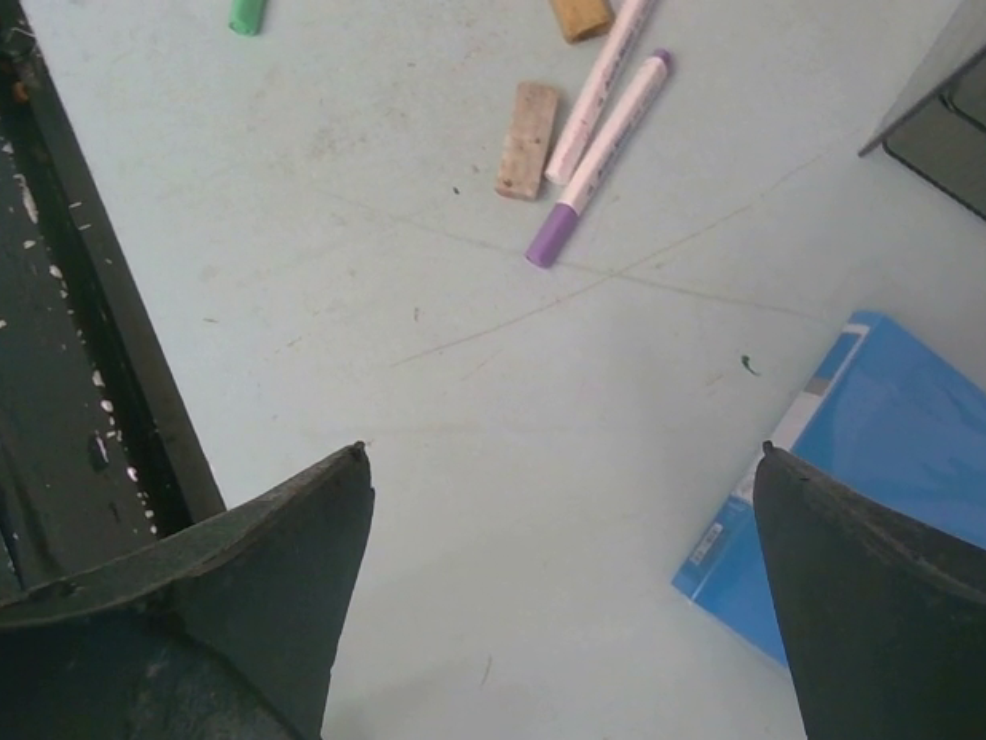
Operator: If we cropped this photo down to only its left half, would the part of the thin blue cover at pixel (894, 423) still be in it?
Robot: no
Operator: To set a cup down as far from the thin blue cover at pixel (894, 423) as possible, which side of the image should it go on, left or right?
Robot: left
